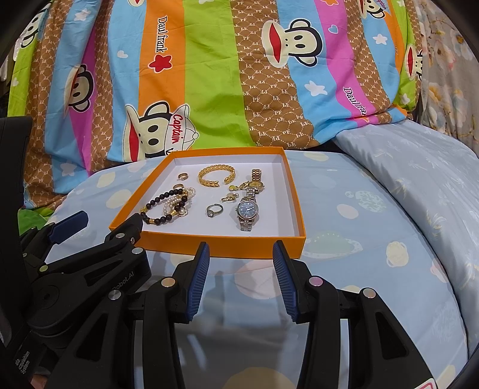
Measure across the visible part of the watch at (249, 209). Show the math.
True span ≈ 2.5 cm
Edge pixels: (238, 205), (258, 213)
Span in the image = sqrt((258 - 238)^2 + (213 - 205)^2) = 22 px
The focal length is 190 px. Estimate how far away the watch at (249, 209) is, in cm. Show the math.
Depth = focal length * true span / span in the image = 190 * 2.5 / 22 = 21.6 cm
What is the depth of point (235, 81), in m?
0.40
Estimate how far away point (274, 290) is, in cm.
14.3
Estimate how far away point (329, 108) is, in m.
0.39
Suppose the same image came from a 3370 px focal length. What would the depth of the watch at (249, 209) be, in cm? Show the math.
Depth = focal length * true span / span in the image = 3370 * 2.5 / 22 = 383.0 cm
